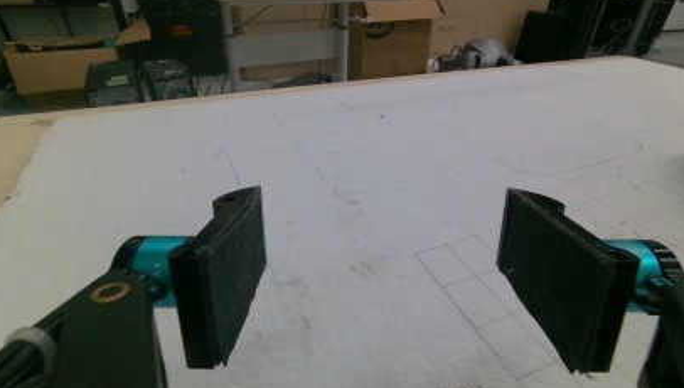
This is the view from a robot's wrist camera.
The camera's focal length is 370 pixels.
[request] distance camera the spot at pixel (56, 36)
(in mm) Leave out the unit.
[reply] 2393
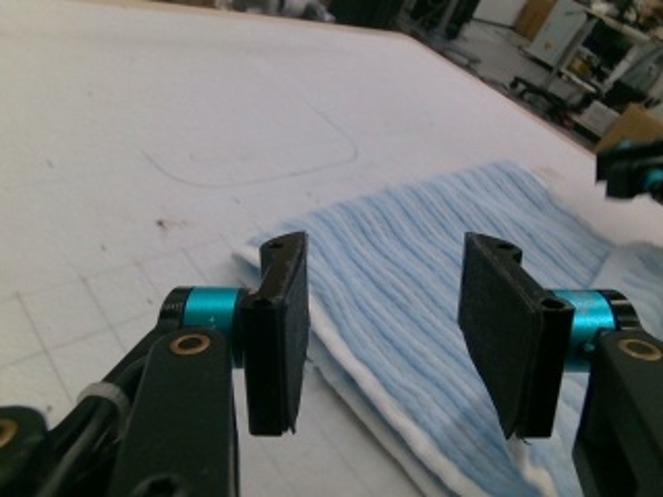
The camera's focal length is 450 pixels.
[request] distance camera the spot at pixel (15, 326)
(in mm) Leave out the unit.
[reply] 143
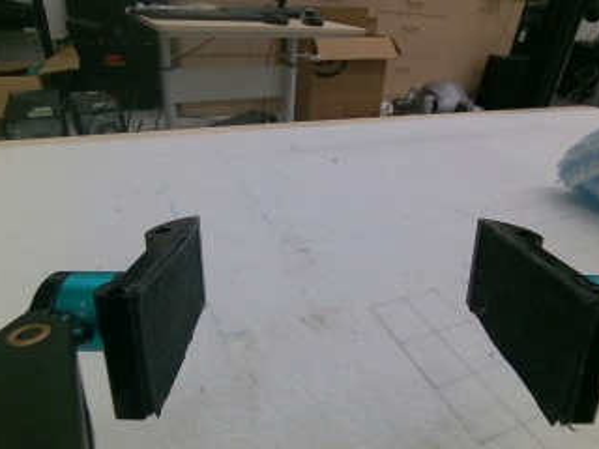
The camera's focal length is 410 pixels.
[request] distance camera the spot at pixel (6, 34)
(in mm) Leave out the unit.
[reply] 2399
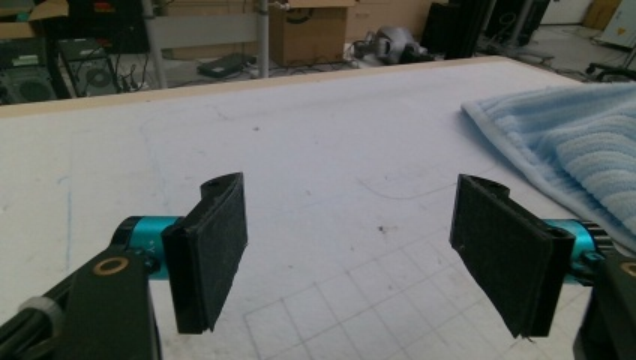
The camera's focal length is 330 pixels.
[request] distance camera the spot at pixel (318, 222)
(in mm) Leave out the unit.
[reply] 211
